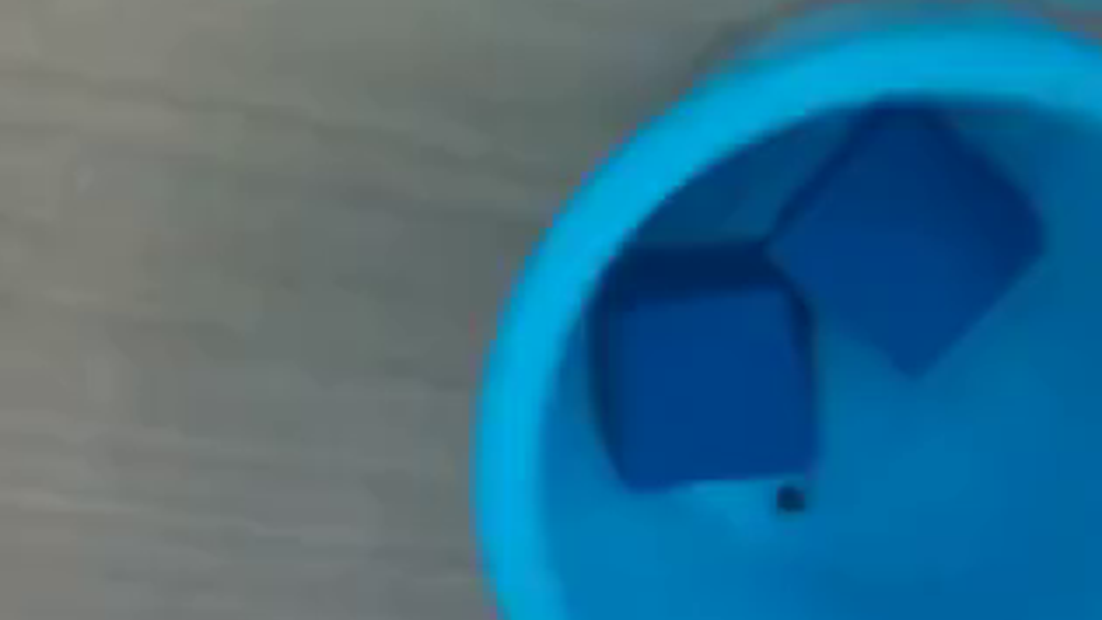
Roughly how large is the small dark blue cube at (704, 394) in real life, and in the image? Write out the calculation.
Actual size ≈ 3.1 cm
Endpoints: (694, 249), (711, 476)
Apparent size = √((711 − 694)² + (476 − 249)²) = 228 px
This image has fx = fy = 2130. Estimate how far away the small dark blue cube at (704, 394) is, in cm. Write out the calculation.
Depth = focal length × actual size / apparent size = 2130 × 3.1 / 228 = 29.0 cm
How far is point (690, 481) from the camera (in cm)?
27.8
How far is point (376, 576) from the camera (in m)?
0.32
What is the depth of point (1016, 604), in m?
0.29
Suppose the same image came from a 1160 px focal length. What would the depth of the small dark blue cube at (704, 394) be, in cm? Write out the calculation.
Depth = focal length × actual size / apparent size = 1160 × 3.1 / 228 = 15.8 cm
